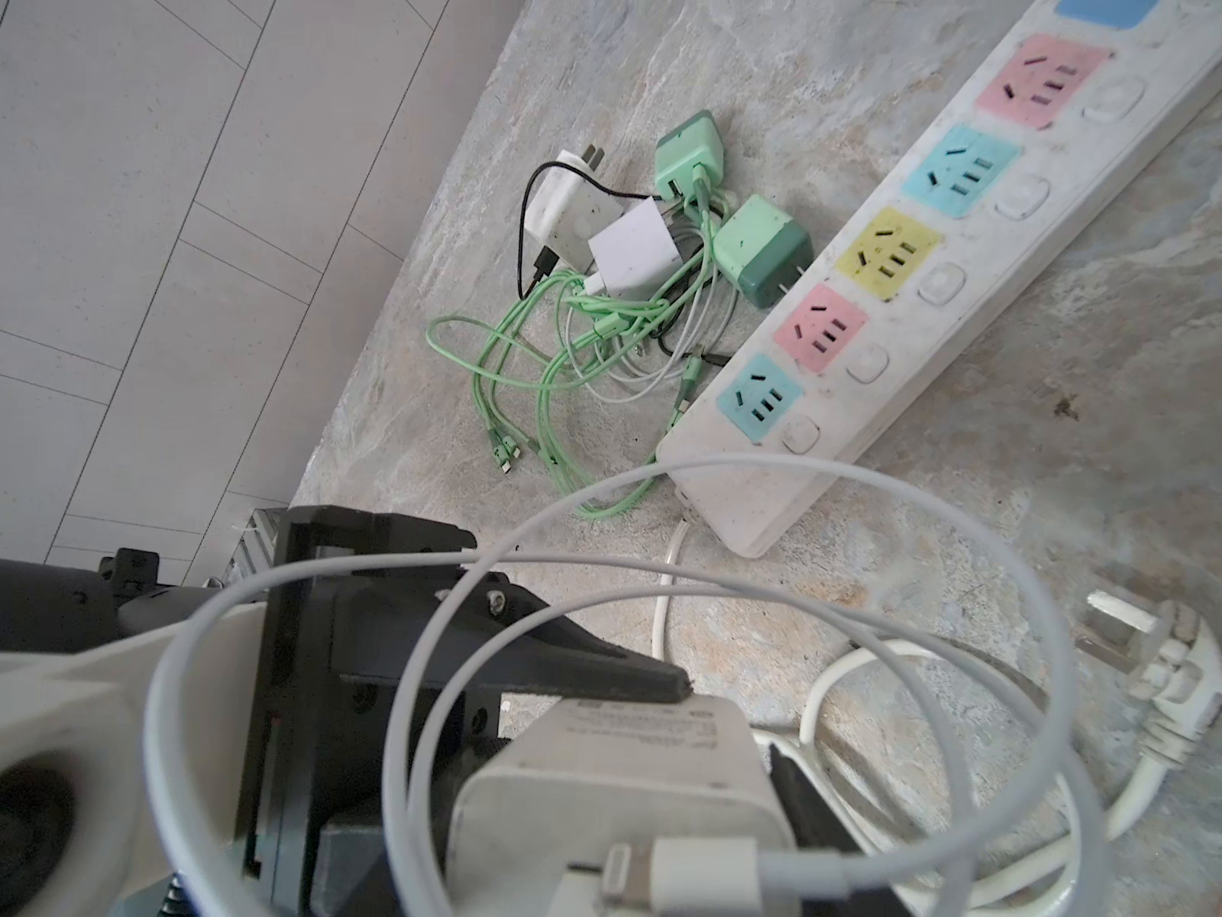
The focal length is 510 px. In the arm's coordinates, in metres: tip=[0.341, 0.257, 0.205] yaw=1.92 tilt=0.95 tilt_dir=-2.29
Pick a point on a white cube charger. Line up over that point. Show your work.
White cube charger: at (605, 787)
Where the gripper would land: (614, 788)
Offset right in the image ≈ 0.011 m
Offset up in the image ≈ 0.003 m
Image right, in the arm's axes = (cos(yaw), sin(yaw)) = (cos(1.92), sin(1.92)) = (-0.342, 0.940)
Image up, in the arm's axes = (-sin(yaw), cos(yaw)) = (-0.940, -0.342)
Move = offset right · image right + offset up · image up = 0.011 · (-0.342, 0.940) + 0.003 · (-0.940, -0.342) = (-0.007, 0.009) m
New position = tip + move = (0.341, 0.257) + (-0.007, 0.009) = (0.334, 0.266) m
Distance to move = √((-0.007)² + 0.009²) = 0.011 m
Lined up already (within 0.02 m)? 0.011 < 0.02, so yes
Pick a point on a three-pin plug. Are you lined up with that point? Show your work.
Three-pin plug: at (1175, 659)
Where the gripper would land: (614, 788)
Offset right in the image ≈ 0.114 m
Offset up in the image ≈ 0.023 m
Image right, in the arm's axes = (cos(yaw), sin(yaw)) = (cos(1.92), sin(1.92)) = (-0.342, 0.940)
Image up, in the arm's axes = (-sin(yaw), cos(yaw)) = (-0.940, -0.342)
Move = offset right · image right + offset up · image up = 0.114 · (-0.342, 0.940) + 0.023 · (-0.940, -0.342) = (-0.061, 0.099) m
New position = tip + move = (0.341, 0.257) + (-0.061, 0.099) = (0.280, 0.356) m
Distance to move = √((-0.061)² + 0.099²) = 0.116 m
Lined up (within 0.02 m)? 0.116 ≥ 0.02, so no
